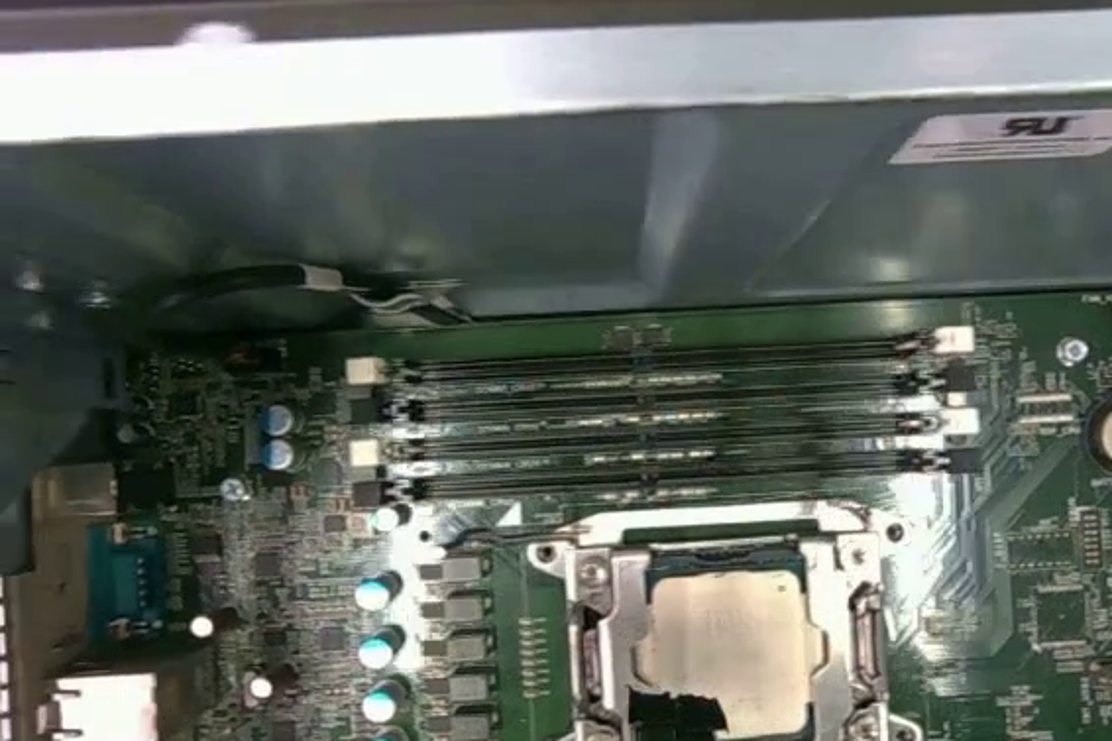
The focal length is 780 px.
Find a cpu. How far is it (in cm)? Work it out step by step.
Pixel: (731, 653)
Opposite edges: (637, 653), (820, 653)
Apparent span = 820 − 637 = 183 px
Physical span ≈ 4.9 cm
Depth = focal length × physical span ÷ apparent span = 780 × 4.9 ÷ 183 = 20.9 cm
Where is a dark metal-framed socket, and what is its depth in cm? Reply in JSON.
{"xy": [592, 637], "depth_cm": 20.7}
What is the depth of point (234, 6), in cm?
6.1
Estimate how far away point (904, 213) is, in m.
0.137
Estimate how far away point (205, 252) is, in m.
0.145
